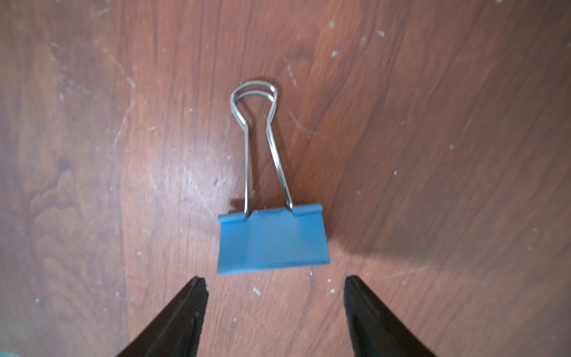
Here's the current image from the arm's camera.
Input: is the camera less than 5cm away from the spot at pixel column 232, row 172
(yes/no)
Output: No
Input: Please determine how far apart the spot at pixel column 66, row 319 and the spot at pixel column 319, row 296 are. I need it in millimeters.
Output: Close to 194mm.
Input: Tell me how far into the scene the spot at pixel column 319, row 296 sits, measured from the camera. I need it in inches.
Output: It's about 4.8in away.
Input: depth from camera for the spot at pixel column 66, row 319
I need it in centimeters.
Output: Somewhere near 15.4cm.
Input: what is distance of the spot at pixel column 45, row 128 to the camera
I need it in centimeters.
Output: Around 10.0cm.
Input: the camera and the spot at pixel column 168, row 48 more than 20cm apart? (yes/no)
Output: No
